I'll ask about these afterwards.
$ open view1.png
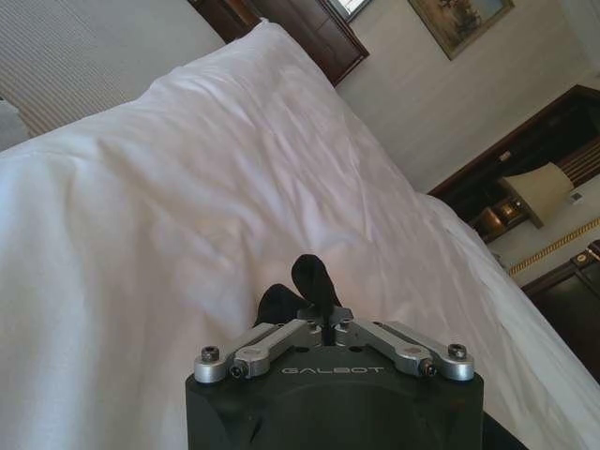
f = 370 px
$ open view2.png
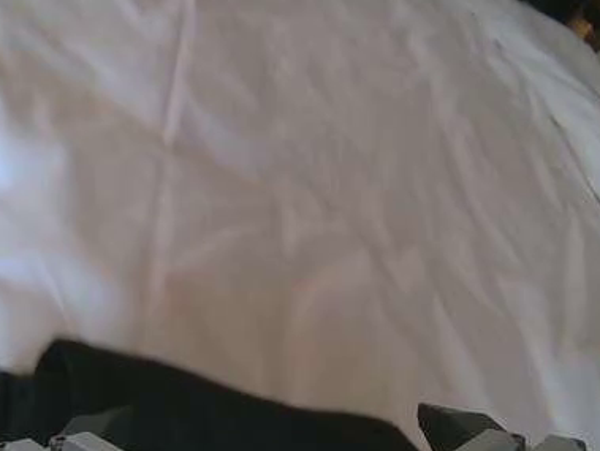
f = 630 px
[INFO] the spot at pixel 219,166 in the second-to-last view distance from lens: 1 ft
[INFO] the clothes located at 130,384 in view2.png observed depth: 1 ft
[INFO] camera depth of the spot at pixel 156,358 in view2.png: 1 ft
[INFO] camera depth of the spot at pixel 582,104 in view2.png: 4 ft
